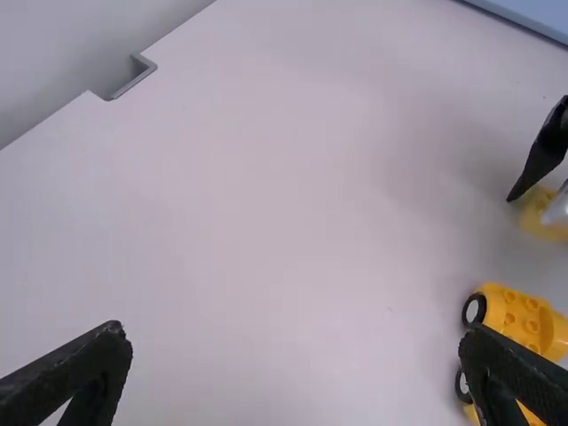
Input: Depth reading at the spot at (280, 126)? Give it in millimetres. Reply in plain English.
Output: Along the camera's viewing axis, the spot at (280, 126) is 329 millimeters out.
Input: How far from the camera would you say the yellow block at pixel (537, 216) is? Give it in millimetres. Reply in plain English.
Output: Seen from the camera, the yellow block at pixel (537, 216) lies at a depth of 301 millimeters.
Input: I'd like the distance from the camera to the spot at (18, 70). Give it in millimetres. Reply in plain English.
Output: In camera coordinates, the spot at (18, 70) has a depth of 302 millimeters.
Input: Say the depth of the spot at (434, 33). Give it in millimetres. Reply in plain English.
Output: Seen from the camera, the spot at (434, 33) lies at a depth of 409 millimeters.
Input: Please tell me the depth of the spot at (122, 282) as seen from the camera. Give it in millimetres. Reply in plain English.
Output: The camera sees the spot at (122, 282) at a depth of 253 millimeters.
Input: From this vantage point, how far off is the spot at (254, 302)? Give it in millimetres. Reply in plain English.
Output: The camera sees the spot at (254, 302) at a depth of 253 millimeters.
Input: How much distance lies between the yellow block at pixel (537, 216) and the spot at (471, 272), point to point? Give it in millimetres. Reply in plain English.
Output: Between the yellow block at pixel (537, 216) and the spot at (471, 272), the distance is 89 millimeters.
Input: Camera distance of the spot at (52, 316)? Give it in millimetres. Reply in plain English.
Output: In camera coordinates, the spot at (52, 316) has a depth of 239 millimeters.
